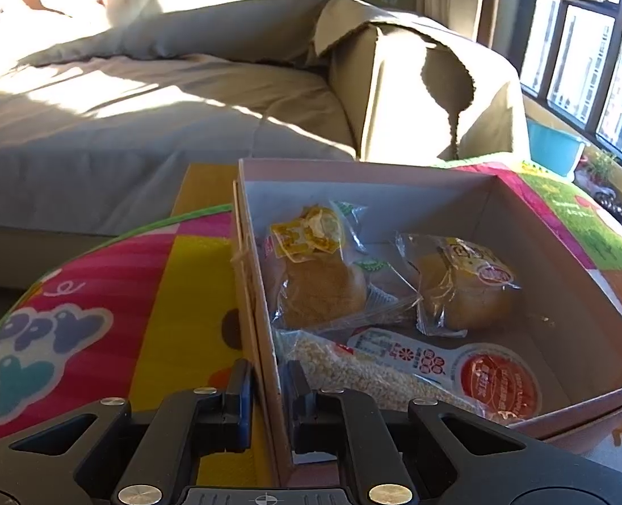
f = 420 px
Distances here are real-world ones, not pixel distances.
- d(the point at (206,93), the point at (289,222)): 66.4 centimeters
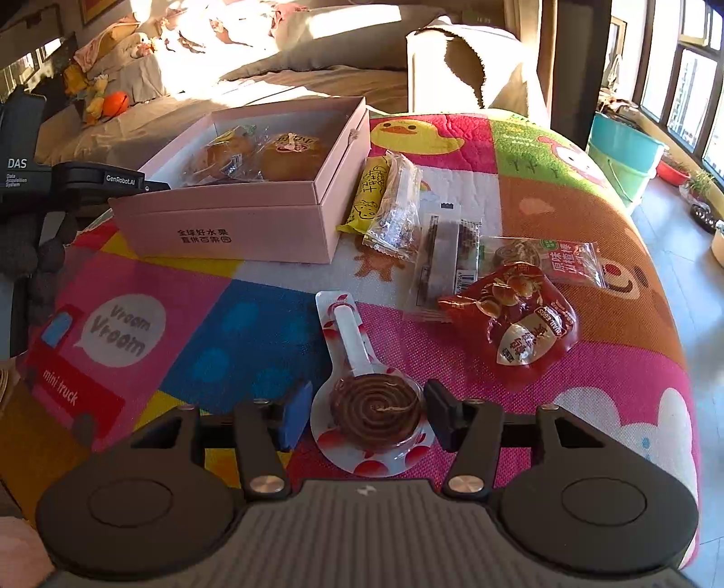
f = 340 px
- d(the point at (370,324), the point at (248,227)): 10.8 centimeters
